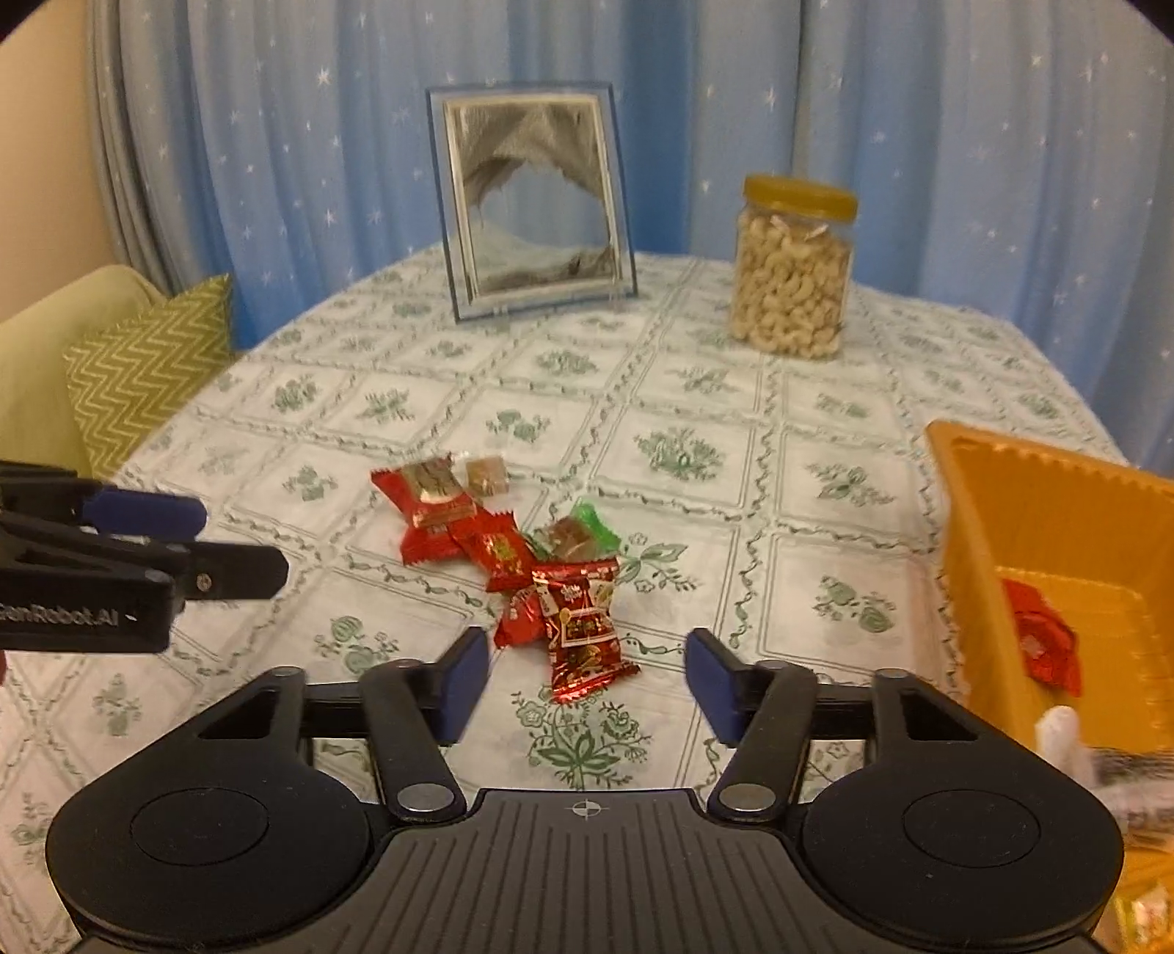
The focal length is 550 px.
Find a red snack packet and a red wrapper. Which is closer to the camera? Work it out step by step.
Red snack packet: pixel (588, 660), depth ≈ 19.8 cm
Red wrapper: pixel (491, 538), depth ≈ 23.8 cm
Comparison: 19.8 < 23.8
Closer: red snack packet
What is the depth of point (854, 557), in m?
0.243
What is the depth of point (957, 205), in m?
0.497
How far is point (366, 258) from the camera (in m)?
0.832
